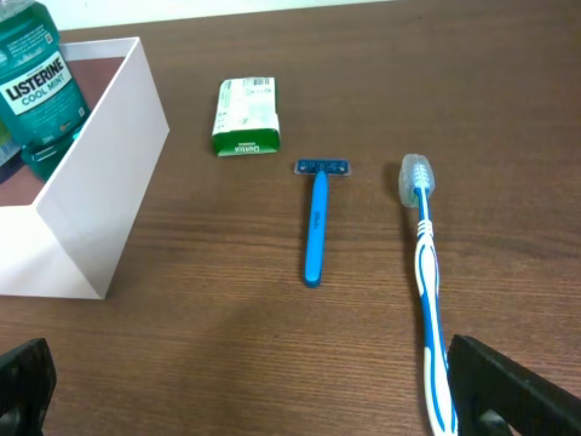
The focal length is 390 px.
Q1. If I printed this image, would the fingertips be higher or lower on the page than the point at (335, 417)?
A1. Higher

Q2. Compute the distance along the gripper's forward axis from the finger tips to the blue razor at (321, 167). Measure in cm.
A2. 22.7 cm

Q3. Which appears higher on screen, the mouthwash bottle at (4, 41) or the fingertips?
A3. The mouthwash bottle at (4, 41)

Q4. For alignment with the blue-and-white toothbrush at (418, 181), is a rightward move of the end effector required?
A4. Yes

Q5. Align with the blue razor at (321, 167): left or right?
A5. Right

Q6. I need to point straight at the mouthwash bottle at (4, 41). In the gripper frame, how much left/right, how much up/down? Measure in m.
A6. 0.165 m left, then 0.069 m up

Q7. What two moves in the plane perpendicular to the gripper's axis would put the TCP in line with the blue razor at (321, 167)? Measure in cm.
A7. 6.2 cm right, then 2.2 cm down

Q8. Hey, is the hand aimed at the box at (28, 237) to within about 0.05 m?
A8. No

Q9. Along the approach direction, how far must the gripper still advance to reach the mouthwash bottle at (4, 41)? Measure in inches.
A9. 8.7 in

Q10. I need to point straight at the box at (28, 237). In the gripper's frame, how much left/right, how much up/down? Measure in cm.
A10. 11.7 cm left, then 2.8 cm down

